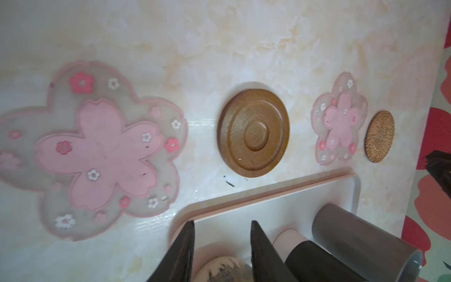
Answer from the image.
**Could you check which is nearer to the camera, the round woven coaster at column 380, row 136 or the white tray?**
The white tray.

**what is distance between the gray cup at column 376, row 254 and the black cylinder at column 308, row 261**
0.093 m.

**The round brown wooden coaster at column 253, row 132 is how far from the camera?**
0.206 m.

